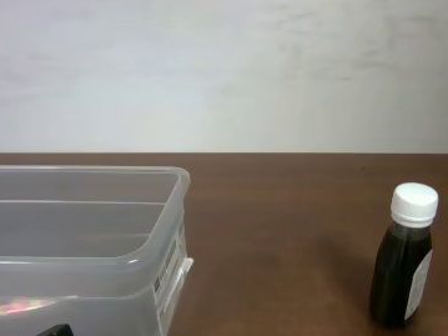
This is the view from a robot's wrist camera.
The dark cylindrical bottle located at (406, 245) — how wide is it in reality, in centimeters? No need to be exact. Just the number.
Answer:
4
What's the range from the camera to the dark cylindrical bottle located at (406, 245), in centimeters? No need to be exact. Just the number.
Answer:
29
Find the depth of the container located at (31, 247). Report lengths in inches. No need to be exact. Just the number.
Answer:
15
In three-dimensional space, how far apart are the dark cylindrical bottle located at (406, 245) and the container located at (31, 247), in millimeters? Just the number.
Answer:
344
